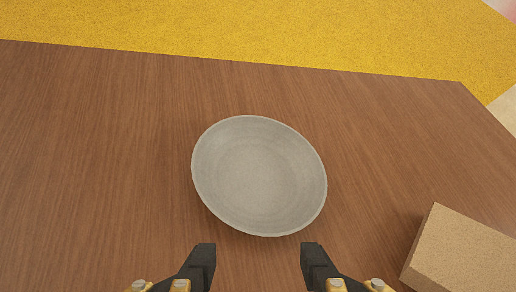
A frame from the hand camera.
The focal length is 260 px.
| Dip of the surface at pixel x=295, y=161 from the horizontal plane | 33 degrees |
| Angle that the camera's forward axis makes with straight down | 40 degrees |
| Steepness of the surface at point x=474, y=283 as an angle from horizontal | 19 degrees |
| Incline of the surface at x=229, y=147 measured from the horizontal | 27 degrees |
